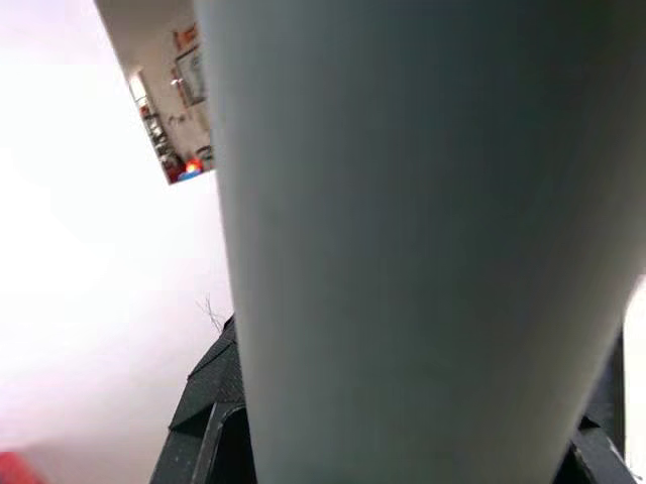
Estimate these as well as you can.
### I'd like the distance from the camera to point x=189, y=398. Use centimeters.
6.8 cm

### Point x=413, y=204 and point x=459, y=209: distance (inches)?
0.2 in

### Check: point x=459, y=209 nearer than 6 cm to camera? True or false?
True

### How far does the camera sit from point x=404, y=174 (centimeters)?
4.4 cm

